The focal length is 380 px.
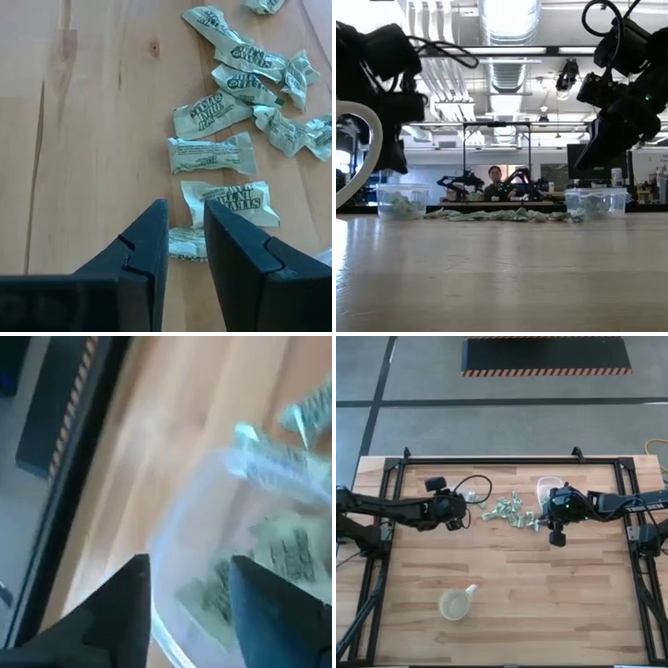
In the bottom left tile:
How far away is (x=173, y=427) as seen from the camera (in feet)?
0.804

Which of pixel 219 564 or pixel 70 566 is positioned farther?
pixel 70 566

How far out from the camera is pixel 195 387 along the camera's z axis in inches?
9.39

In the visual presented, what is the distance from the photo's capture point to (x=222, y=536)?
207 millimetres

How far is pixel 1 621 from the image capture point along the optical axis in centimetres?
205.7

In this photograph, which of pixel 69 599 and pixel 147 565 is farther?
pixel 69 599

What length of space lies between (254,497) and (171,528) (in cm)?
5.8

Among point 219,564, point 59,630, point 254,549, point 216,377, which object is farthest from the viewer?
point 216,377

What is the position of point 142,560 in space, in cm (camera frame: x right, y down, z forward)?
(-0.6, 1.6, 10.1)

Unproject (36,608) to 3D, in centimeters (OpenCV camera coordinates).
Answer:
(-10.5, 8.7, 30.3)

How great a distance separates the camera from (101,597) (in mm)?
77

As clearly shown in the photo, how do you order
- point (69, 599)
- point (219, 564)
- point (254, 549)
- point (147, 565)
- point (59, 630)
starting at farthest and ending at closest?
point (69, 599)
point (219, 564)
point (254, 549)
point (147, 565)
point (59, 630)

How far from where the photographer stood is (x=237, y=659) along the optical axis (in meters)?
0.189

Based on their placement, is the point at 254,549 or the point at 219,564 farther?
the point at 219,564

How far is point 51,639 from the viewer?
2.37 inches

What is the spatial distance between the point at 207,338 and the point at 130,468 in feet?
0.322

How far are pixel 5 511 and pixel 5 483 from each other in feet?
0.595

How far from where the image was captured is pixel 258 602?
8.2 centimetres

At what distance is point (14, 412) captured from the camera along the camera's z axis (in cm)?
235.9

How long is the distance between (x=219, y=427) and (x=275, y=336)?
5.6 centimetres

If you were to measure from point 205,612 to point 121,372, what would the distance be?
190mm

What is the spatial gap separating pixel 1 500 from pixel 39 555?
7.193 feet

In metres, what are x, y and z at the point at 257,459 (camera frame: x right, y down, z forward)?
(0.045, -0.021, 0.190)
